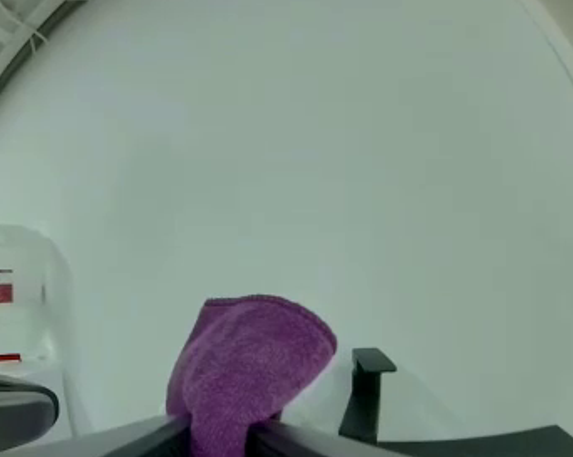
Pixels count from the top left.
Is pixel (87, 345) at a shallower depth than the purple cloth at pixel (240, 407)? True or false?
false

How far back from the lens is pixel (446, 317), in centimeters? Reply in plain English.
Pixel (446, 317) has a depth from the camera of 44.2 cm.

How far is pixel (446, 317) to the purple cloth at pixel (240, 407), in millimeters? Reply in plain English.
distance from pixel (446, 317) to the purple cloth at pixel (240, 407) is roughly 494 mm

